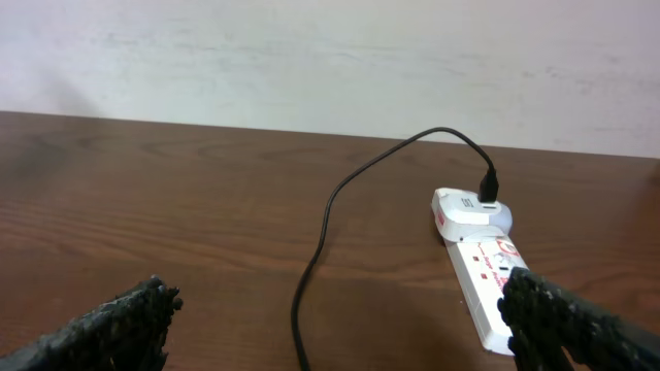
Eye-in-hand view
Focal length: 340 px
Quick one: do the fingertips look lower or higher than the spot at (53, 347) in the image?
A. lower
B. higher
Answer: B.
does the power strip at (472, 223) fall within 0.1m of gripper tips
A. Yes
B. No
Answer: B.
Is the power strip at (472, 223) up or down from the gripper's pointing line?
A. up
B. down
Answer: B.
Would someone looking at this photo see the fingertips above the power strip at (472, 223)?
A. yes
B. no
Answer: B.
